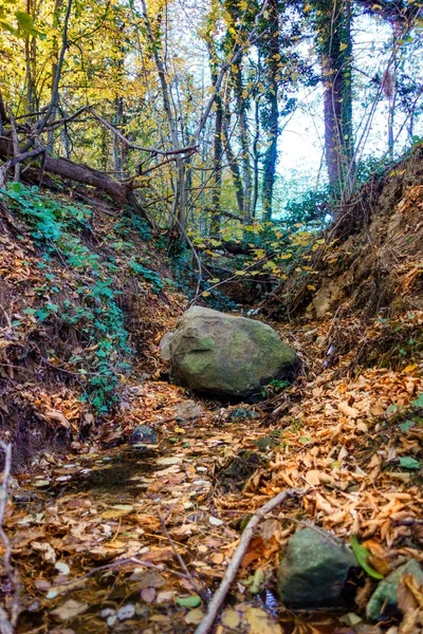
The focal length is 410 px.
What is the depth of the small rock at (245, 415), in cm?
401.6
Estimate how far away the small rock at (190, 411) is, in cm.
411.3
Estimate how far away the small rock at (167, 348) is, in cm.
525.4
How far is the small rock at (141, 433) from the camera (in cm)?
348.6
